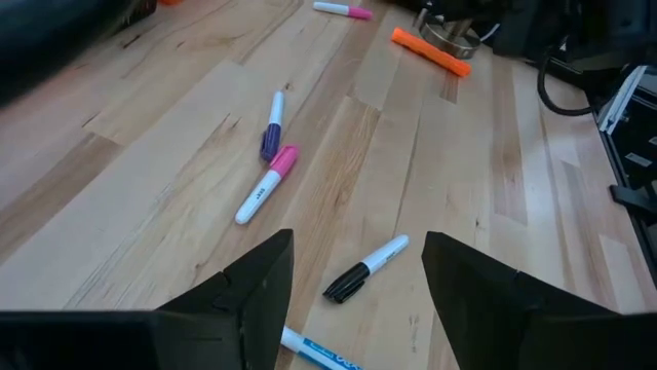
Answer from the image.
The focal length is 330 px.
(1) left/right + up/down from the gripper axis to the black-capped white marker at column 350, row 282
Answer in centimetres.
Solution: 0.3 cm right; 8.5 cm down
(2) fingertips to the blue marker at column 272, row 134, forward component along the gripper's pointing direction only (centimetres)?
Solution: 19.3 cm
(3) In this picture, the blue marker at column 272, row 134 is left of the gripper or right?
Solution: left
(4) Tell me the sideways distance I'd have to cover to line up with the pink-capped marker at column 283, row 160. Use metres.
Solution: 0.050 m left
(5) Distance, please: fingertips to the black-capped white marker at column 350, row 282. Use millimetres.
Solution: 129 mm
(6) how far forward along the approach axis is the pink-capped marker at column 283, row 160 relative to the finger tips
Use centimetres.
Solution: 16.9 cm
